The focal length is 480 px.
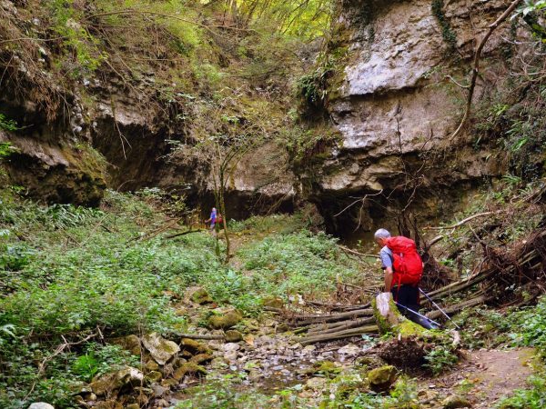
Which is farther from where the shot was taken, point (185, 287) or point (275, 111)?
point (275, 111)

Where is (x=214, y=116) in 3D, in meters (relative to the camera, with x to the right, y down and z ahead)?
(-1.93, -2.89, 15.74)

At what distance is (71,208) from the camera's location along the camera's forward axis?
495 inches

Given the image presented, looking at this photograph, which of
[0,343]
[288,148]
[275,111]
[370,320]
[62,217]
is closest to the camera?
[0,343]

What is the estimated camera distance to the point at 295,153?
16.8 m

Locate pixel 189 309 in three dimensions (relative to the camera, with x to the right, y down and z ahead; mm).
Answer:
(-1433, 1811, 8254)

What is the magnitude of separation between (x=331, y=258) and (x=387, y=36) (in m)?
7.04

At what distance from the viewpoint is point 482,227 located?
839cm

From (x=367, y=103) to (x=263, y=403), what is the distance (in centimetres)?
1170

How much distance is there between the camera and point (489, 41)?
12.8 metres

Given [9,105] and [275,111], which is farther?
[275,111]

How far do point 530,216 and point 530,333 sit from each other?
2.97 metres

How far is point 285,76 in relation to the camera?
22227mm

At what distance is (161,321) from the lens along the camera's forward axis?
6.64 metres

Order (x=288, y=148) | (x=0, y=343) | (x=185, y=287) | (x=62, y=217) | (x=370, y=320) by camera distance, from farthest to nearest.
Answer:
(x=288, y=148)
(x=62, y=217)
(x=185, y=287)
(x=370, y=320)
(x=0, y=343)

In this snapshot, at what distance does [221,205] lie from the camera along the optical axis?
13.6 m

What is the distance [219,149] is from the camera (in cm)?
1482

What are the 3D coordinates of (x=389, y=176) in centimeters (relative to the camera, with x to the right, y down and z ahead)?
(350, -84, 1429)

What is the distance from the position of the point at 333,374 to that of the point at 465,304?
241 centimetres

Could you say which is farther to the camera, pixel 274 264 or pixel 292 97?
pixel 292 97

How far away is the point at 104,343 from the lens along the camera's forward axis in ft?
19.2

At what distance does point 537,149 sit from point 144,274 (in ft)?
28.7

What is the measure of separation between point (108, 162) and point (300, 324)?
11.1 meters
